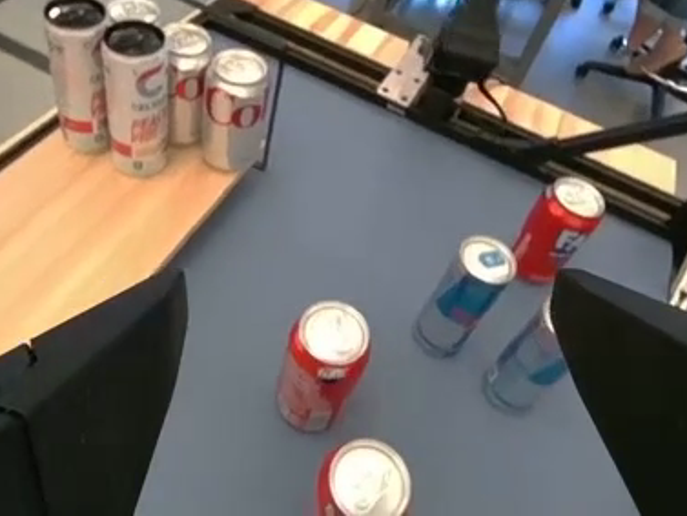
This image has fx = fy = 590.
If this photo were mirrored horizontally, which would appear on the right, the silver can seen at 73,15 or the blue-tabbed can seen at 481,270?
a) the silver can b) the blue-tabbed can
a
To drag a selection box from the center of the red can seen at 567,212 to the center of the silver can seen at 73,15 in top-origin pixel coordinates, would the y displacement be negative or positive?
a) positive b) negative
b
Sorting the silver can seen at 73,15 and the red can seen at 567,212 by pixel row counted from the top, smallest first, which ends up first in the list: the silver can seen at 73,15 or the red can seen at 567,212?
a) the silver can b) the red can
a
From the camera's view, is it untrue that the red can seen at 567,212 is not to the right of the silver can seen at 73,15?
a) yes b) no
a
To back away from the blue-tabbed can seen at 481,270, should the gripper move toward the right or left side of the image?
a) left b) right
a
